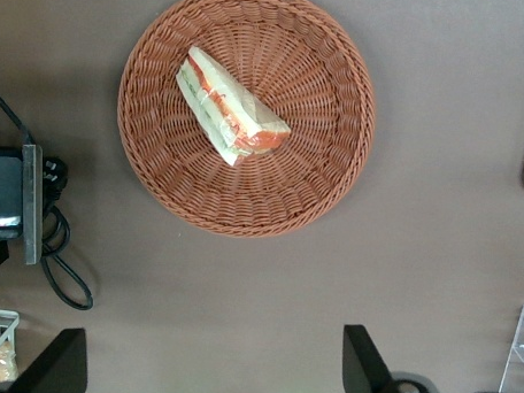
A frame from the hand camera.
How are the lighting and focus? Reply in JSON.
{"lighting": "soft and indoor, with faint shadows", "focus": "mostly sharp"}
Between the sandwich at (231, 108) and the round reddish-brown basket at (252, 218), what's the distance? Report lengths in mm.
170 millimetres
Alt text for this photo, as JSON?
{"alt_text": "Overhead view of a wrapped sandwich in a round wicker basket on a grey surface"}
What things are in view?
In view are a wicker basket holding a wrapped sandwich, a metal and dark device with black cables, part of a white container, a clear object at the right edge, and black gripper parts.
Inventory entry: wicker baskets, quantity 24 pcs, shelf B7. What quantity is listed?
The listed quantity is 24 pcs.
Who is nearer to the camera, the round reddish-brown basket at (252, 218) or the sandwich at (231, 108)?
The sandwich
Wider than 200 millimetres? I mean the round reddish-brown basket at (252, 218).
Yes
